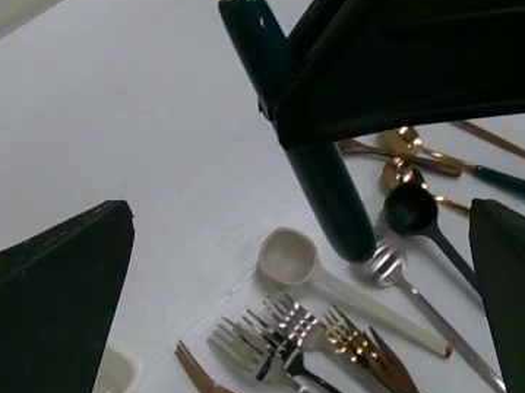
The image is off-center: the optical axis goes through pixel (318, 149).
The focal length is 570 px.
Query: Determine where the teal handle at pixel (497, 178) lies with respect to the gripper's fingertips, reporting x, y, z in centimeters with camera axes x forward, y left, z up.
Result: (40.4, -17.9, -1.2)
